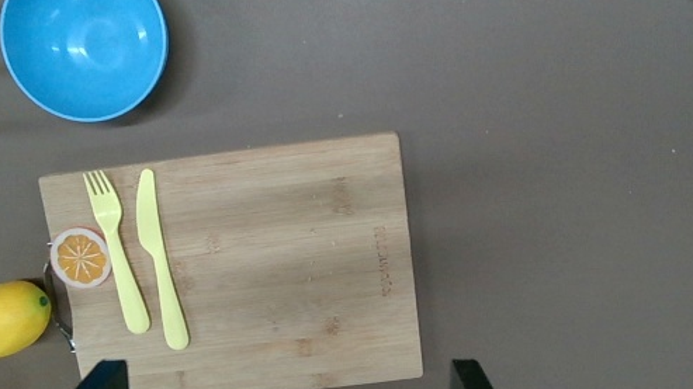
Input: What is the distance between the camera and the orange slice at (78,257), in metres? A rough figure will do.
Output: Somewhere near 0.50 metres.
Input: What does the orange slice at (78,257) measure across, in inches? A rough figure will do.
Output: Close to 2 inches.
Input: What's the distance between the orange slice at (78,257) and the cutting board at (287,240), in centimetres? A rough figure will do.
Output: Around 20 centimetres, point to point.
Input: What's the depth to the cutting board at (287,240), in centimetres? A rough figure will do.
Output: 50 centimetres from the camera.
